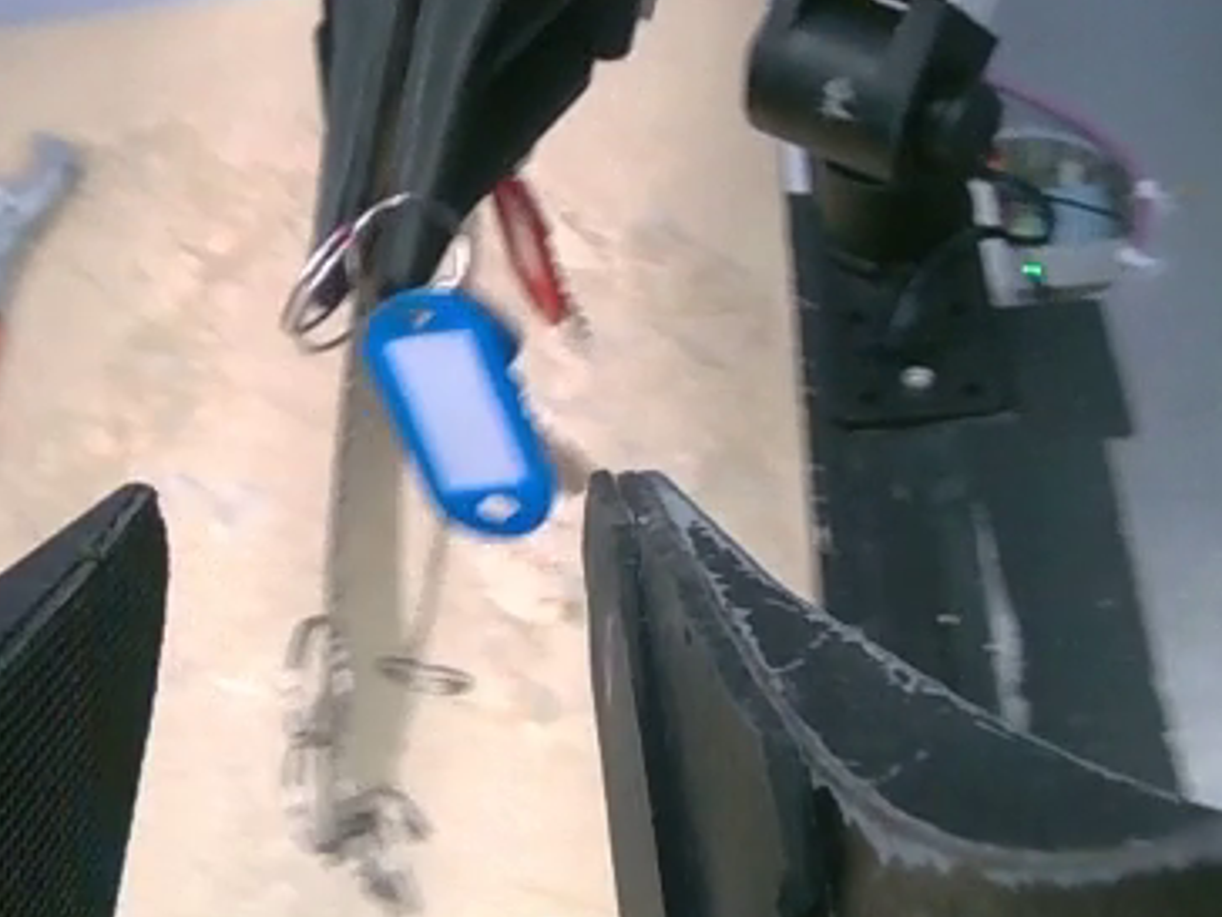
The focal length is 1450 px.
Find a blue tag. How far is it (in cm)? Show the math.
Location: (434, 340)
Endpoints: (411, 289), (525, 532)
Span in pixels = √((525 - 411)² + (532 - 289)²) = 268 px
Real span ≈ 4.1 cm
Distance = focal length × real span / span in pixels = 1450 × 4.1 / 268 = 22.2 cm
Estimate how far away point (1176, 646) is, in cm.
50.1
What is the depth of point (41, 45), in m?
0.886
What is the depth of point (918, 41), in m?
0.511
